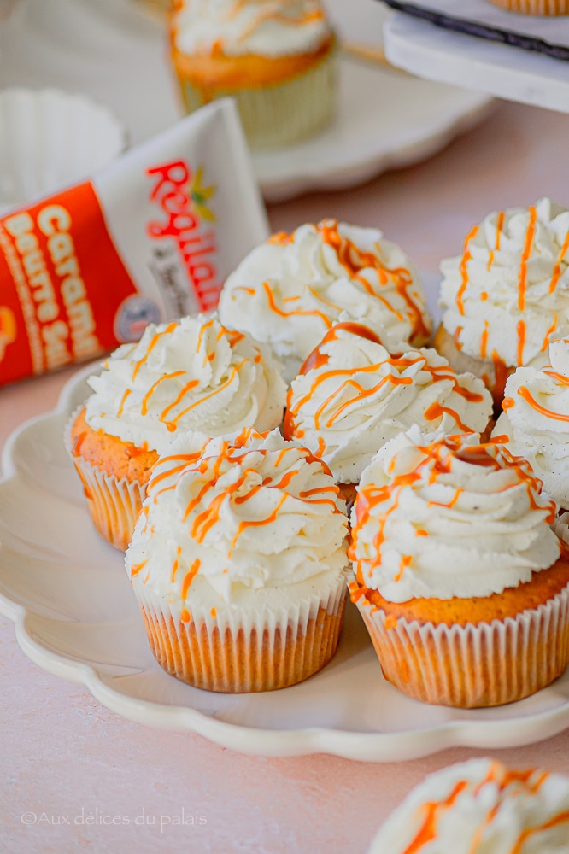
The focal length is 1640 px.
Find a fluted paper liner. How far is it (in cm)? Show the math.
Location: (245, 640)
Edge pixels: (149, 643), (337, 636)
Apparent size = √((337 − 149)² + (643 − 636)²) = 188 px
Physical size ≈ 6.0 cm
Distance = focal length × physical size ÷ apparent size = 1640 × 6.0 ÷ 188 = 52.3 cm
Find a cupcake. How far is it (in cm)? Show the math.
Location: (241, 564)
Edge pixels: (238, 689), (243, 430)
Apparent size = √((243 − 238)² + (689 − 430)²) = 259 px
Physical size ≈ 8.2 cm
Distance = focal length × physical size ÷ apparent size = 1640 × 8.2 ÷ 259 = 51.9 cm
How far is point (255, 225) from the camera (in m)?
0.747
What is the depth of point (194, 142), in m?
0.723
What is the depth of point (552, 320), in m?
0.598
